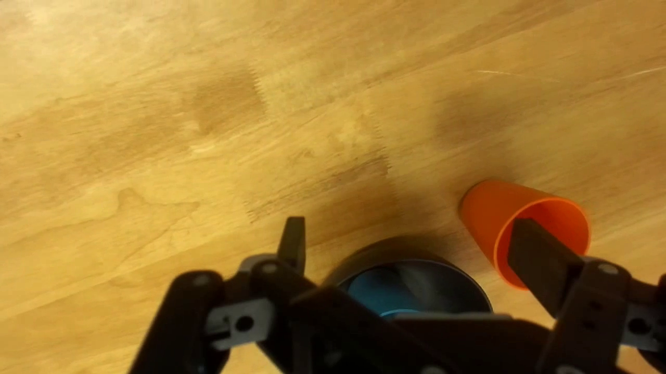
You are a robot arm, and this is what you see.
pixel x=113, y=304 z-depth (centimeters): 35
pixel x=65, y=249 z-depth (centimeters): 33
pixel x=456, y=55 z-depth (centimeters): 32
